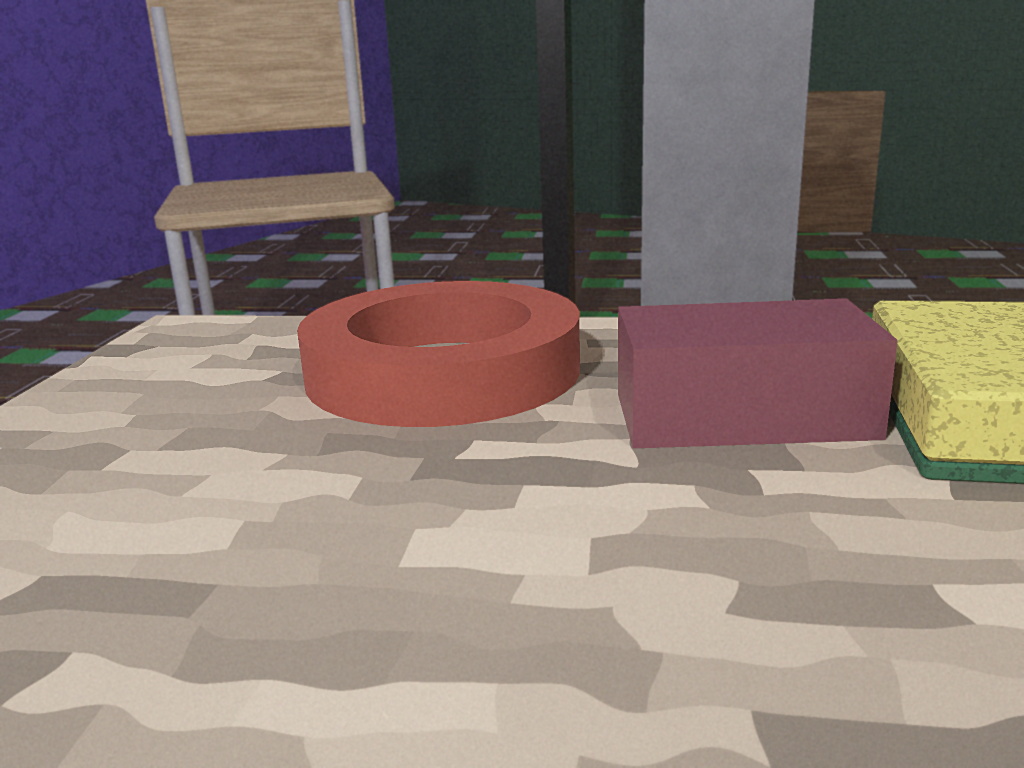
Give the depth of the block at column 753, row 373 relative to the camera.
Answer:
29.7 centimetres
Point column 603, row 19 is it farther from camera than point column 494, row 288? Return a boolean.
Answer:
true
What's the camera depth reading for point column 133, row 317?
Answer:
268.9 centimetres
